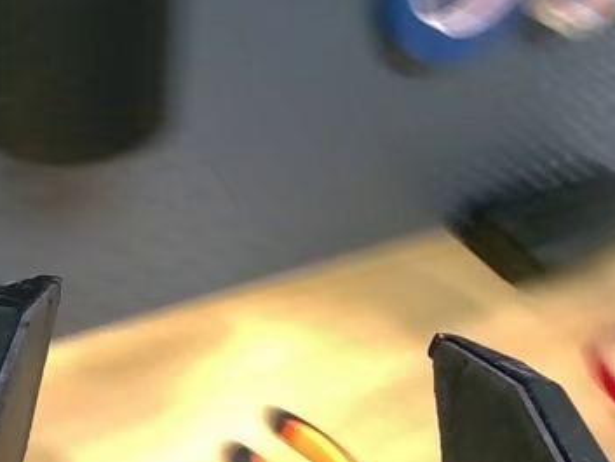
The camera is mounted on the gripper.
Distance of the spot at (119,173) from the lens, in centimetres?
approximately 33.3 cm
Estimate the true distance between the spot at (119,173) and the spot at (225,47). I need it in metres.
approximately 0.078 m
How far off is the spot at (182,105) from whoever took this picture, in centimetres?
approximately 33.4 cm
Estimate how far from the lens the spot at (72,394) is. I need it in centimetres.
approximately 36.6 cm
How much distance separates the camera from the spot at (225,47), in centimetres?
approximately 33.1 cm
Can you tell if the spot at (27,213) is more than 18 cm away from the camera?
yep
